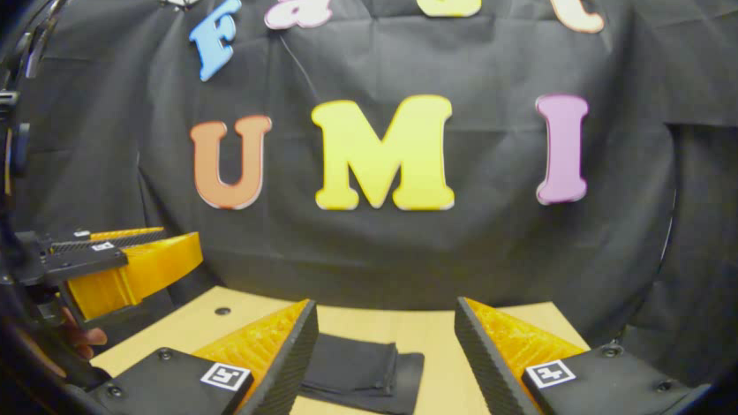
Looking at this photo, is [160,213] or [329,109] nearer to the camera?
[329,109]

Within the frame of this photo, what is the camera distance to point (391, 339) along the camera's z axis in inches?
24.79

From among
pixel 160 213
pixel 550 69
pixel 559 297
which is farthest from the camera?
pixel 160 213

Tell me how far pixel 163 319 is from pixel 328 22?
111.3cm

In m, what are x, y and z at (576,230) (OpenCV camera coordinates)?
(0.568, 0.082, 0.626)

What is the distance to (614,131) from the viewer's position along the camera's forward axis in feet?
1.823

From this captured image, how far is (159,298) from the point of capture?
0.798m

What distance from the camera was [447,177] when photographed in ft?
2.134

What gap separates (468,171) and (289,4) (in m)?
0.781

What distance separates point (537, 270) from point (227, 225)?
0.910 metres

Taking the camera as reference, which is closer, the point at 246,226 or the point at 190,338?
the point at 190,338

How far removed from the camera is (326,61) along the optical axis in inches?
25.70

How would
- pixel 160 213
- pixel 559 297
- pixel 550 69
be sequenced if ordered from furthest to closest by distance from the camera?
pixel 160 213 > pixel 559 297 > pixel 550 69

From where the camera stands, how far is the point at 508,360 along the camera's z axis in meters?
0.081

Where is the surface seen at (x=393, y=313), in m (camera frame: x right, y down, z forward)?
(0.065, 0.343, 0.750)

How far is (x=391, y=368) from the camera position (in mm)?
504

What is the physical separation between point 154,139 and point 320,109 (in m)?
0.678

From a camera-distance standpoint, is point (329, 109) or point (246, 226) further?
point (246, 226)

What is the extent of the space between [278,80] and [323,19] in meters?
0.244

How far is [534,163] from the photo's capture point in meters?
0.607

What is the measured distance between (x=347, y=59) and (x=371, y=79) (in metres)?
0.096

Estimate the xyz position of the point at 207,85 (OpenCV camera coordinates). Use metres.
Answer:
(-0.522, -0.428, 0.718)

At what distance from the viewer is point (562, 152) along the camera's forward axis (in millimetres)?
591
